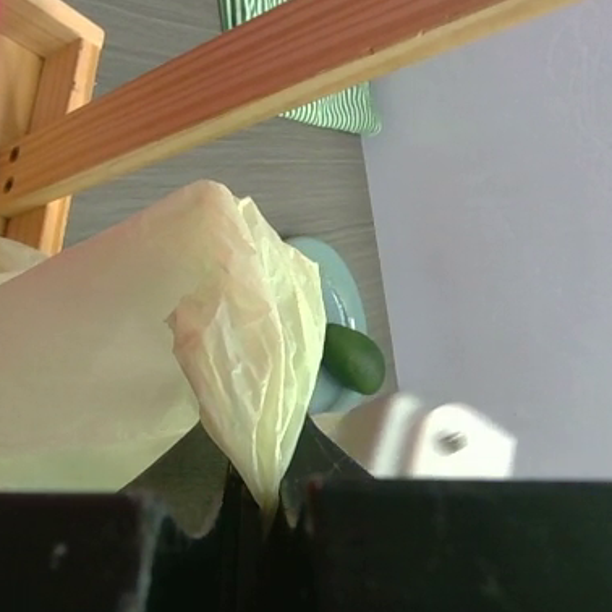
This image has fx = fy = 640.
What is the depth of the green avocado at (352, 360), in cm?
69.4
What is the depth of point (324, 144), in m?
0.759
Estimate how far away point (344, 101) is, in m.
0.781
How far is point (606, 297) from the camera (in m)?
0.725
